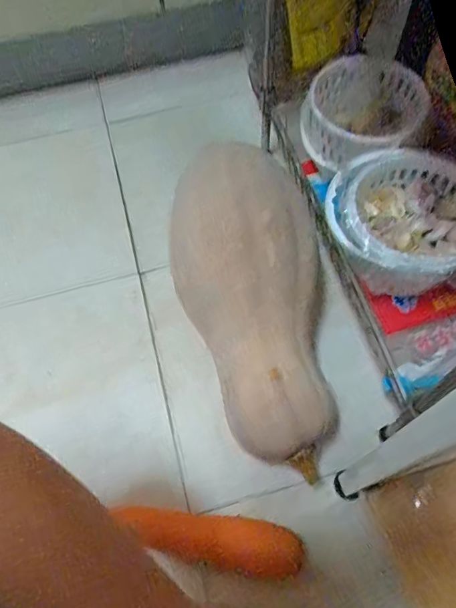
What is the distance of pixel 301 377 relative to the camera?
16.21 inches

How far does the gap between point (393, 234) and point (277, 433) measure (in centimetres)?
23.7

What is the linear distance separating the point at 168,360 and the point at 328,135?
334 mm

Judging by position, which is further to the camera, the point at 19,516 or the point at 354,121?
the point at 354,121

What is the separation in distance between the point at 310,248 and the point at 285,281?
0.054 m

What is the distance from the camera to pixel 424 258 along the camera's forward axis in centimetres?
42.8

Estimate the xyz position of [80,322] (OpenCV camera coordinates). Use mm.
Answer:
(-187, 23, 570)

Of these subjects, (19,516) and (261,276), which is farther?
(261,276)

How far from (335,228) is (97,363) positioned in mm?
322

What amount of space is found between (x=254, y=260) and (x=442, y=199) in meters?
0.242

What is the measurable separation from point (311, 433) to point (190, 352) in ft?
0.615

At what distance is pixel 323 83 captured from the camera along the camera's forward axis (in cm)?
56.0

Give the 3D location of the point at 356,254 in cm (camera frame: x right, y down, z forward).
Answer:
(12.6, -4.8, 44.2)

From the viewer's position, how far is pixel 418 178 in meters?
0.511

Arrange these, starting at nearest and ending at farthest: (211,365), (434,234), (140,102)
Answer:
(434,234) → (211,365) → (140,102)

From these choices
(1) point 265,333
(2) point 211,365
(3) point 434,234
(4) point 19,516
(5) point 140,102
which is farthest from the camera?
(5) point 140,102

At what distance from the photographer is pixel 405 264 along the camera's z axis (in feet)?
1.417

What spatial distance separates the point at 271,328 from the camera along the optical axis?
1.365 feet

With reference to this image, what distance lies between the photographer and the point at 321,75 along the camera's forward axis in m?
0.557

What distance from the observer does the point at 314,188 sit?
592 mm

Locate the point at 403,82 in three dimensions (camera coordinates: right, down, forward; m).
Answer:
(0.218, -0.275, 0.560)

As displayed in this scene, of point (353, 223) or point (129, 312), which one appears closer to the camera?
point (353, 223)

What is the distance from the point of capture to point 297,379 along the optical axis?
41.2 centimetres
